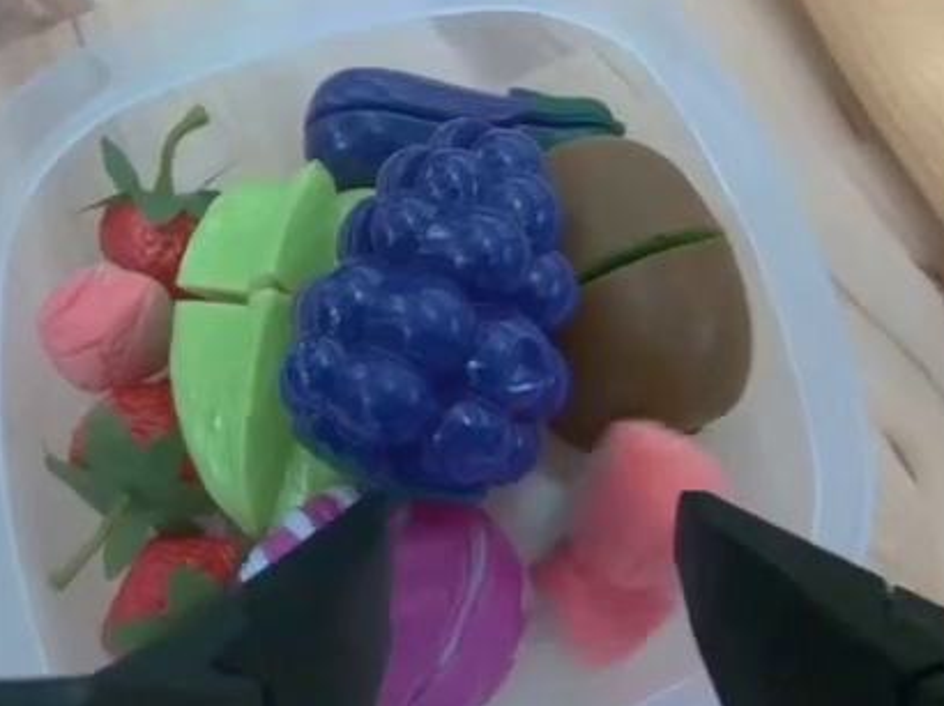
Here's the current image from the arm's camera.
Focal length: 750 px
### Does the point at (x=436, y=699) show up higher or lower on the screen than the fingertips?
lower

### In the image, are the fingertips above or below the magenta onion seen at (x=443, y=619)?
above

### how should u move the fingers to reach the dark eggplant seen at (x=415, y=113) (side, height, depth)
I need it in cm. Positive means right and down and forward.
-2.2, -5.6, +8.3

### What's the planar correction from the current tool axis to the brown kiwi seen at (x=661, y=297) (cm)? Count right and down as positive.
+2.4, -2.5

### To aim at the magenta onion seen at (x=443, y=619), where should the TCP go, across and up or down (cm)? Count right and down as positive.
-1.4, +2.3

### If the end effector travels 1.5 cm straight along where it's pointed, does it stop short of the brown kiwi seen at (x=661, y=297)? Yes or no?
yes

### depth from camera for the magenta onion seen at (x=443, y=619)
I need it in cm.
12.4

